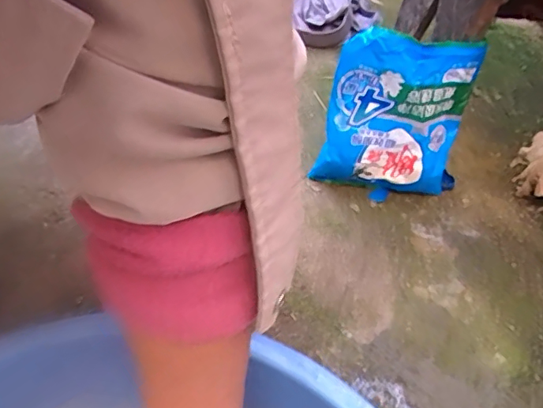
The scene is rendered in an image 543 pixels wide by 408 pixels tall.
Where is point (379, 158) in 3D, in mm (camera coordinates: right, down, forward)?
(119, -50, 589)

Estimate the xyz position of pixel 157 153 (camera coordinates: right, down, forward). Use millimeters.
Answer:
(-41, -19, 191)

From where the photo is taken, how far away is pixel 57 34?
0.155 m

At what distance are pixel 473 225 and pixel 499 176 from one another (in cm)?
9.0

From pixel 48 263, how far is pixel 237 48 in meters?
0.423

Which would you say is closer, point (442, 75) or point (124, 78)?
point (124, 78)

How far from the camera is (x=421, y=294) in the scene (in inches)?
21.42

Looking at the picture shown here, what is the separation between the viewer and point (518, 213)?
61.6 centimetres

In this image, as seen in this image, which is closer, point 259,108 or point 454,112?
point 259,108

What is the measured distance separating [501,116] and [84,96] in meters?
0.663

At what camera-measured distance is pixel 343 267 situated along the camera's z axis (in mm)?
551

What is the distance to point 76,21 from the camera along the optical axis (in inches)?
5.99

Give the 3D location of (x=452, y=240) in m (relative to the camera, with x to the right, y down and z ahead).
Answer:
(0.198, 0.040, 0.588)

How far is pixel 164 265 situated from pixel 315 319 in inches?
12.79

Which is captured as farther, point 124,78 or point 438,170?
point 438,170

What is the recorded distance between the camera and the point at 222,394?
0.902 feet

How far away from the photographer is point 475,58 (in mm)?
501

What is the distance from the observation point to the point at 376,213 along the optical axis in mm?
609

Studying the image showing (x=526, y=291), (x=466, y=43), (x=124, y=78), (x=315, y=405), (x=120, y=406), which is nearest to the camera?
(x=124, y=78)

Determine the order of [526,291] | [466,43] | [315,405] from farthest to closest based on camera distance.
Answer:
1. [526,291]
2. [466,43]
3. [315,405]

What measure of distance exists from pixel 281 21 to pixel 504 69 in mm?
699

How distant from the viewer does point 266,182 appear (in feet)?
0.671

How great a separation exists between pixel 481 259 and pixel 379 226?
0.110m
